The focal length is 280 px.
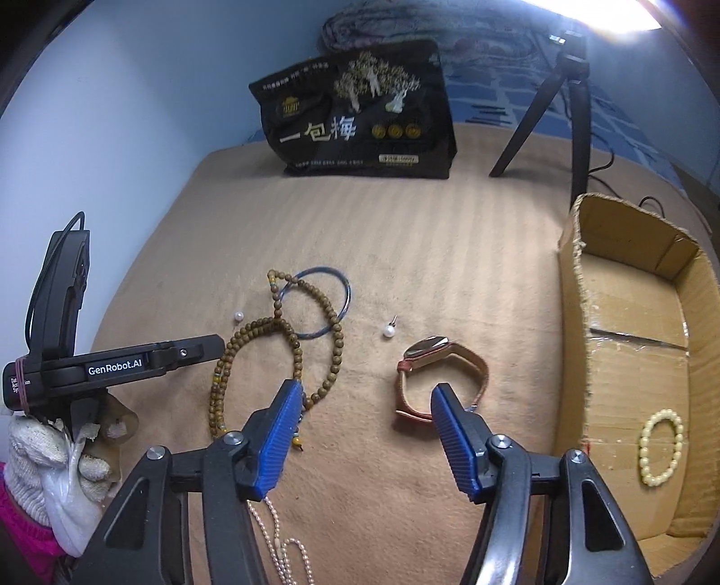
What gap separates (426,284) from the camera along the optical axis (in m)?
0.219

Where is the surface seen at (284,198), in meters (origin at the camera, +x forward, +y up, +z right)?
(0.330, 0.150, -0.101)

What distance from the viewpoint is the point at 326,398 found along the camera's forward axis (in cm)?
19.4

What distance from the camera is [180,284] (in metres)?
0.308

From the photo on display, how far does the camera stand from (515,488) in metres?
0.052

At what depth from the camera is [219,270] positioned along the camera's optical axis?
296mm

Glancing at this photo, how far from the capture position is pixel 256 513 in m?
0.159

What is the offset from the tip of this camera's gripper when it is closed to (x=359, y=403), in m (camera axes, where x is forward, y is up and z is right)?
(0.057, -0.026, -0.003)

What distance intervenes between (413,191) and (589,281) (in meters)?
0.200

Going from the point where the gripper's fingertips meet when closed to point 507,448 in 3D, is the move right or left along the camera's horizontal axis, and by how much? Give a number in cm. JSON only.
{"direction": "right", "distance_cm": 4.3}

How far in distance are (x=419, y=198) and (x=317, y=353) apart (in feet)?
0.618

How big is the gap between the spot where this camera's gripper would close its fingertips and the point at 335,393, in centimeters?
7.1

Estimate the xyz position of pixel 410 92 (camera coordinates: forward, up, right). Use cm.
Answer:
(21.2, 22.4, 4.9)

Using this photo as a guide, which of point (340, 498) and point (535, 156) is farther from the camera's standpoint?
point (535, 156)

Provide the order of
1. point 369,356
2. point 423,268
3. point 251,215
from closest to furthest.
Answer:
1. point 369,356
2. point 423,268
3. point 251,215

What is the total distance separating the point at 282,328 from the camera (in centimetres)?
23.1

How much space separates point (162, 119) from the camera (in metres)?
0.348

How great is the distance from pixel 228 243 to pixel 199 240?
74 mm

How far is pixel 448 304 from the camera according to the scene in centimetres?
20.6

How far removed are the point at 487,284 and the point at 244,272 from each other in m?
0.241

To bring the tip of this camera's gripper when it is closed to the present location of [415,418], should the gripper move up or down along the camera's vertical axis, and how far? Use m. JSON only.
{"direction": "down", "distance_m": 0.026}

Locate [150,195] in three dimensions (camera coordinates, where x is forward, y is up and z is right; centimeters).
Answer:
(39.9, 23.7, -42.6)

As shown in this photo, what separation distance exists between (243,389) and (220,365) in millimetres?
36

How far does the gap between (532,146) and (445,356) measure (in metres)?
0.333

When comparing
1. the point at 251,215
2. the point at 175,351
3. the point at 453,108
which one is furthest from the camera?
the point at 453,108

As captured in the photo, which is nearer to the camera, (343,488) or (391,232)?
(343,488)
